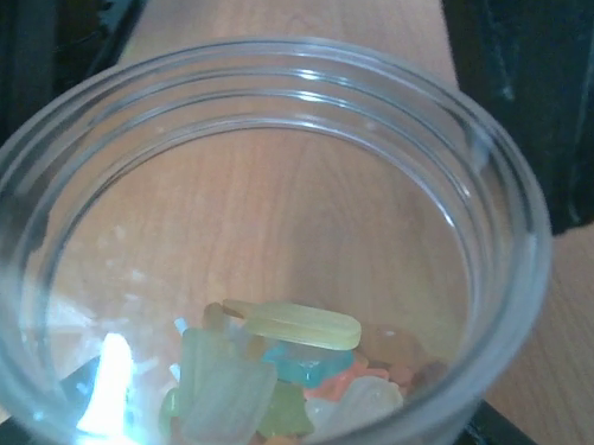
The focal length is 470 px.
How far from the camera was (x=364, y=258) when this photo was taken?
202 mm

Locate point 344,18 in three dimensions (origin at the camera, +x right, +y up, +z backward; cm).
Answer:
(3.6, 15.5, -35.7)

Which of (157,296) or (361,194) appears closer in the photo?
(157,296)

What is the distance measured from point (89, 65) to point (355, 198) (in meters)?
0.19

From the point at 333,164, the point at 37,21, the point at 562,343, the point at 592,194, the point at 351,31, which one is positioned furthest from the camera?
the point at 351,31

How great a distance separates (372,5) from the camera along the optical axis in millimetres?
375

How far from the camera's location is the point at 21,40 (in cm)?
6.7

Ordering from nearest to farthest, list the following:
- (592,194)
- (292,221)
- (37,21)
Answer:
(592,194) < (37,21) < (292,221)

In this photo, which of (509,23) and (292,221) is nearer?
(509,23)

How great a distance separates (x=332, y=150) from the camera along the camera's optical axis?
0.25 m

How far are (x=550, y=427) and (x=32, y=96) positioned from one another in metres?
0.18

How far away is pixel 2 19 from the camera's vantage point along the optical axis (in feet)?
0.21

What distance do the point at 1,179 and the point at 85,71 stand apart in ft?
0.86

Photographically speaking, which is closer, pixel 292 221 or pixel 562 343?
pixel 562 343

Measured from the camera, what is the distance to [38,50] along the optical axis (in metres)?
0.07

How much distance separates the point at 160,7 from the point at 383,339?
1.024 ft

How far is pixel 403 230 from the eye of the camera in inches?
8.34

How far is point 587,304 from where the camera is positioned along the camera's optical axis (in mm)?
193

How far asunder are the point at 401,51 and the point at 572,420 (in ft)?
0.82

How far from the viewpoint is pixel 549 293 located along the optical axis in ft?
0.64

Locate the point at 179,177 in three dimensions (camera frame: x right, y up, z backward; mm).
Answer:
(-59, 22, -229)

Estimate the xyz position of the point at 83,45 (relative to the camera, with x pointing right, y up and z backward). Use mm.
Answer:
(-139, 115, -293)
